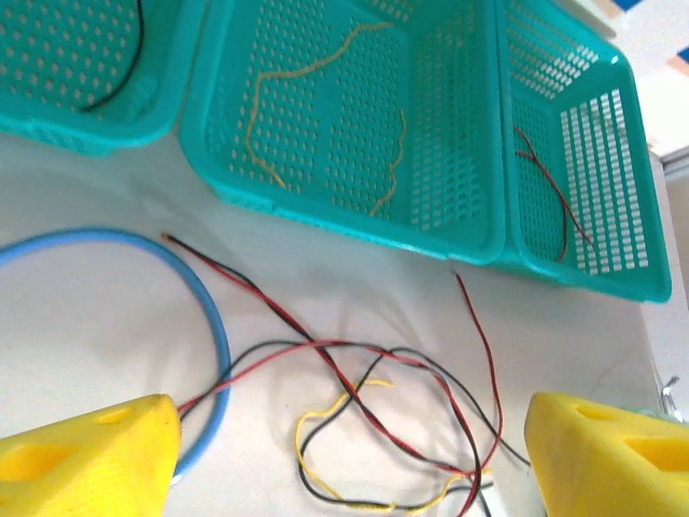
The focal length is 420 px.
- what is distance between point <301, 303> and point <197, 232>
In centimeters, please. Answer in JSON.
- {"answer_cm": 10.4}
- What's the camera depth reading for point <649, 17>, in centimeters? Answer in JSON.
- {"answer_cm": 55.6}
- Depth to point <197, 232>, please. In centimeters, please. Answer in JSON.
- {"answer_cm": 33.7}
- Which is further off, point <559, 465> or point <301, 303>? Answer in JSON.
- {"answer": "point <301, 303>"}
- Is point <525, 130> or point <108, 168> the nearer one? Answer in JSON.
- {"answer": "point <108, 168>"}
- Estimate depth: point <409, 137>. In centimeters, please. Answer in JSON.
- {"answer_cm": 46.5}
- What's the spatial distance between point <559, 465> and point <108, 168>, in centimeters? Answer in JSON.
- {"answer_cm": 33.8}
